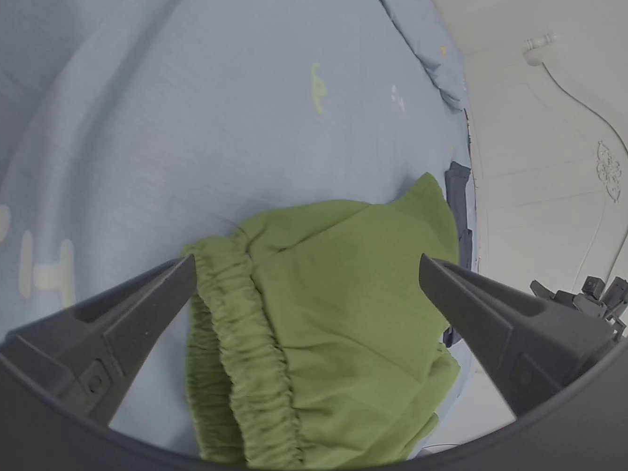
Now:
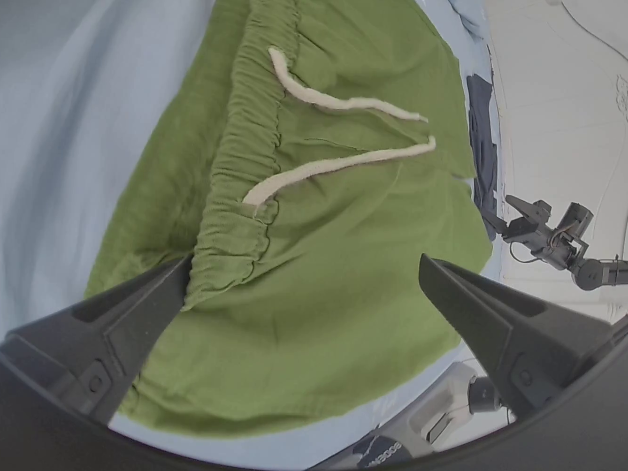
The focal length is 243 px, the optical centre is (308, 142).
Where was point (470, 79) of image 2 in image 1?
[447, 173]
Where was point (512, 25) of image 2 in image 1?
[490, 86]
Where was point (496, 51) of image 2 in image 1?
[473, 114]
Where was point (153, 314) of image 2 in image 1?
on the gripper
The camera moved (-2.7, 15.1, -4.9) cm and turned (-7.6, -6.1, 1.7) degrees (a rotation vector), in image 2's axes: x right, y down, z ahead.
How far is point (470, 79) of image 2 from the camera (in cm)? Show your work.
Same point in image 1: (447, 173)
Lens distortion: too large to triangulate
Depth ~ 52.2 cm
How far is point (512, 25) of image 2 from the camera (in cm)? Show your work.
Same point in image 1: (490, 86)
Lens distortion: too large to triangulate
Depth ~ 89.7 cm
